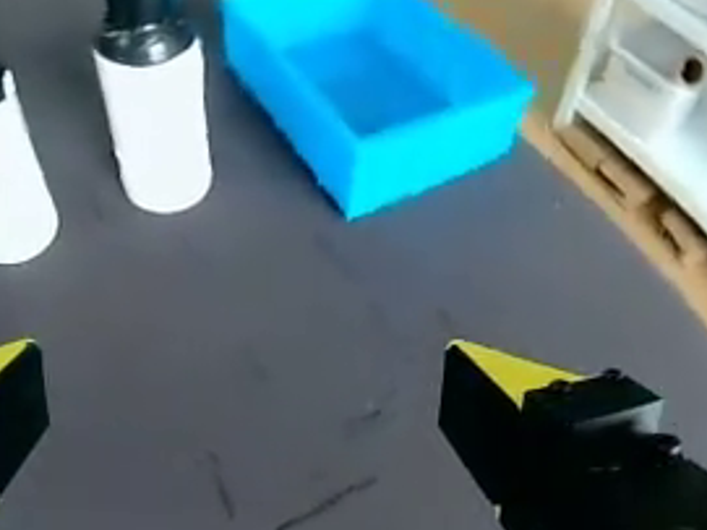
**Question:** Point <14, 100> and point <16, 22>: which is further from the camera?
**Answer:** Point <16, 22>

**Question:** How far away from the viewer does point <390, 270> sit (cm)? Roughly is fine.
**Answer:** 36 centimeters

**Question:** How long would a straight line from point <390, 270> to point <16, 22> be (cm)? Roughly is fine.
**Answer:** 51 centimeters

**Question:** Could you work out the distance between point <14, 100> and point <363, 319> (cm)? Roughly is fine.
**Answer:** 24 centimeters

